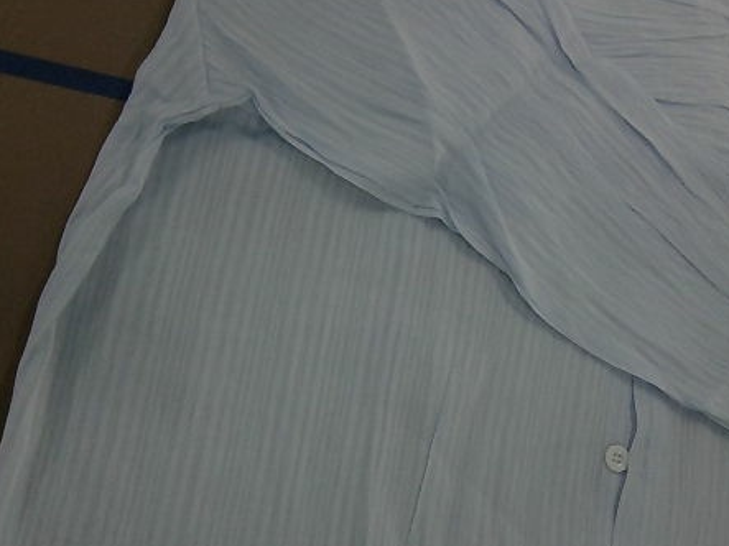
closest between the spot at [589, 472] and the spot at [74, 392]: the spot at [74, 392]
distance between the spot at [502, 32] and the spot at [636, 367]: 7 in
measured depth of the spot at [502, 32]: 15 in
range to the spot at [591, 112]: 15 in
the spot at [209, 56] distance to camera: 13 in
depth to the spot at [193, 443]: 12 in
